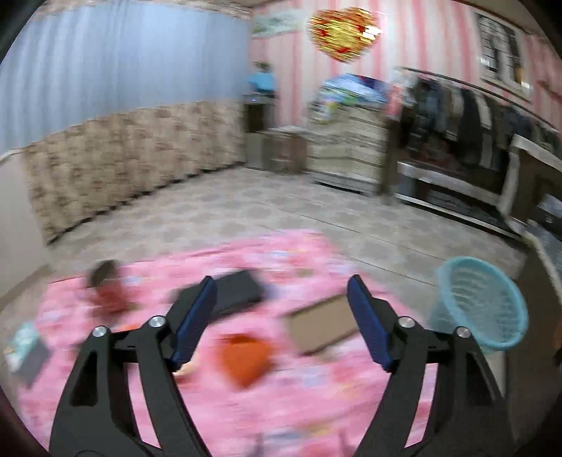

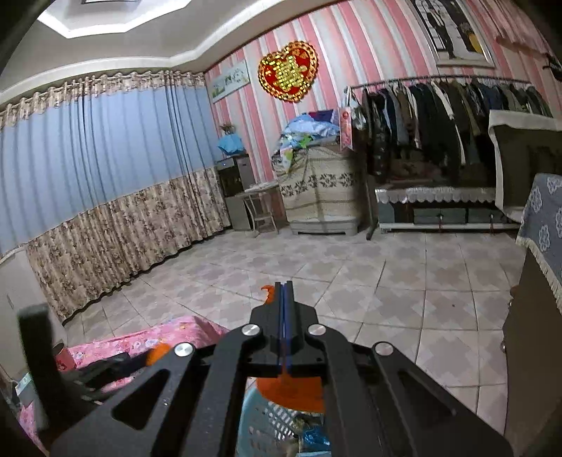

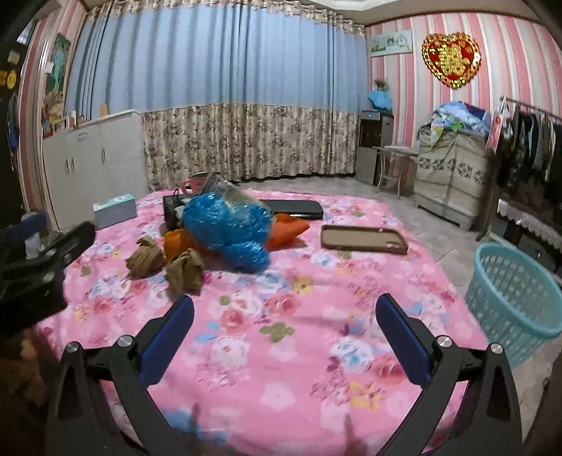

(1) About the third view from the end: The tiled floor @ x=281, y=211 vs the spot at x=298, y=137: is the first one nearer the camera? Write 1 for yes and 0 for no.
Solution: 1
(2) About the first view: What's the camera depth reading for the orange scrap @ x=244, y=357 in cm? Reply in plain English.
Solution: I'd estimate 22 cm.
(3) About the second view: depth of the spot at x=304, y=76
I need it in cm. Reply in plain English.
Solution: Somewhere near 198 cm.
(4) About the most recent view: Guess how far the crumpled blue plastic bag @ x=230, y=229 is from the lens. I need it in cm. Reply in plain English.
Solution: Its depth is about 27 cm.
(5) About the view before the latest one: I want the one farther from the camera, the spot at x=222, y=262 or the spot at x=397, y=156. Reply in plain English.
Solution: My answer is the spot at x=222, y=262.
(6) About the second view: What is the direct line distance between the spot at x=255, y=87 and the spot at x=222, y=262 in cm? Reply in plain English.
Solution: Close to 220 cm.
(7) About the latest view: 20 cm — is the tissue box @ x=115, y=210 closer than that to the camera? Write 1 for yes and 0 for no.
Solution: 0
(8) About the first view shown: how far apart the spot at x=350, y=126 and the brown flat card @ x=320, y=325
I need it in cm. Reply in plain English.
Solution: Roughly 195 cm.
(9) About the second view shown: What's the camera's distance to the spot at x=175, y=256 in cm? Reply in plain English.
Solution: Somewhere near 256 cm.
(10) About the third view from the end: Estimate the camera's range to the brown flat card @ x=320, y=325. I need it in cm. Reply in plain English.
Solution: That's 28 cm.
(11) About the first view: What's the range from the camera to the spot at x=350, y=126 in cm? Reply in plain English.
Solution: 181 cm.
